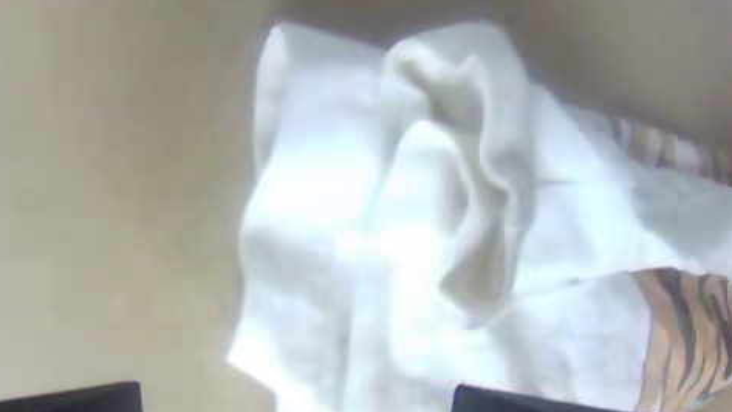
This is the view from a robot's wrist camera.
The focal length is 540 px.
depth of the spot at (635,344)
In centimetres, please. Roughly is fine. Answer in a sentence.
The spot at (635,344) is at a depth of 21 centimetres.
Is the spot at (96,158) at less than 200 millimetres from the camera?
Yes
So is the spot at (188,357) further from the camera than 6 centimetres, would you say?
Yes
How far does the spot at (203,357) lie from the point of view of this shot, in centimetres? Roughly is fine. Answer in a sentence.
From the viewpoint of this photo, the spot at (203,357) is 14 centimetres away.
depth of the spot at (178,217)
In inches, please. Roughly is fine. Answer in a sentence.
Measured from the camera, the spot at (178,217) is 6 inches away.
